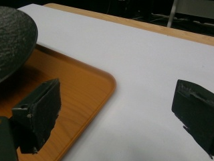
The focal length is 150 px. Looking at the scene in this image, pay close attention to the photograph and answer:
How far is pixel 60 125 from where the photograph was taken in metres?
0.21

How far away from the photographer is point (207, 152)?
2.73 inches

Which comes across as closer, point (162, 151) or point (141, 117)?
point (162, 151)

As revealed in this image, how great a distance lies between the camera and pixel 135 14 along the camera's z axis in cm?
210.9

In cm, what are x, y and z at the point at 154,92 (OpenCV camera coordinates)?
(8.4, 2.1, 26.0)

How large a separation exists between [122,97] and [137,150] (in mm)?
90

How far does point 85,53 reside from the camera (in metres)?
0.35

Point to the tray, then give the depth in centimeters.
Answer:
(84, 88), 26.5 centimeters

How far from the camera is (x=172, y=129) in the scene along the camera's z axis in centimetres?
21.0

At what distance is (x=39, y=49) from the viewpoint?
1.164ft

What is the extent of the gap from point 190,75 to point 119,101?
155 mm

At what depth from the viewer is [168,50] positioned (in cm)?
35.2

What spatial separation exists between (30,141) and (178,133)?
199 millimetres

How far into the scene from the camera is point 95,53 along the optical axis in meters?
0.35

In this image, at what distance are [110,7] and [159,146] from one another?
1624 millimetres

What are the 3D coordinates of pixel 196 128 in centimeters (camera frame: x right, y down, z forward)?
(4.5, 2.4, 7.5)

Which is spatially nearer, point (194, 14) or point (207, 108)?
point (207, 108)

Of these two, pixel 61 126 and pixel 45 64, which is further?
pixel 45 64
